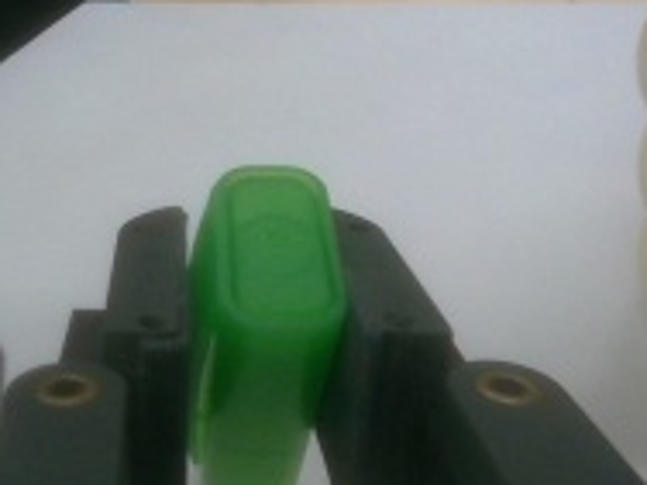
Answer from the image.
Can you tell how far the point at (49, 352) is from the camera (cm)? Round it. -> The point at (49, 352) lies at roughly 29 cm from the camera.
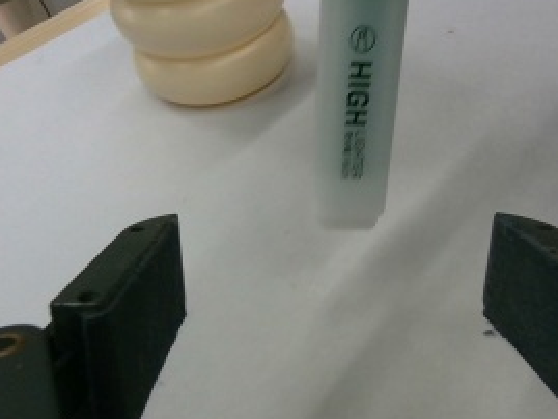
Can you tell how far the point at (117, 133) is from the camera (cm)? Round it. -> The point at (117, 133) lies at roughly 28 cm from the camera.
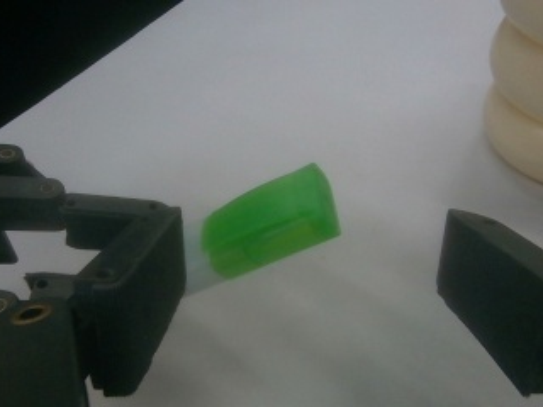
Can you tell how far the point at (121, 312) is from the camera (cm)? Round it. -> The point at (121, 312) lies at roughly 7 cm from the camera.
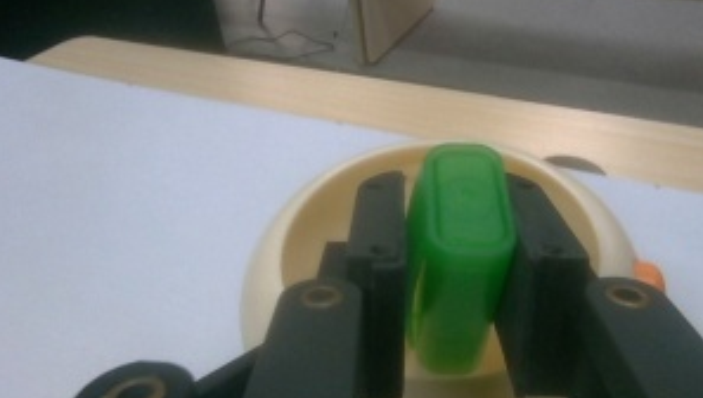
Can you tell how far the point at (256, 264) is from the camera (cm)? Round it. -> The point at (256, 264) lies at roughly 13 cm from the camera.
